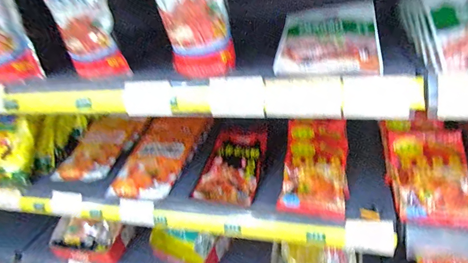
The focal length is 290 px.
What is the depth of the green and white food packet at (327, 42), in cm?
39.7
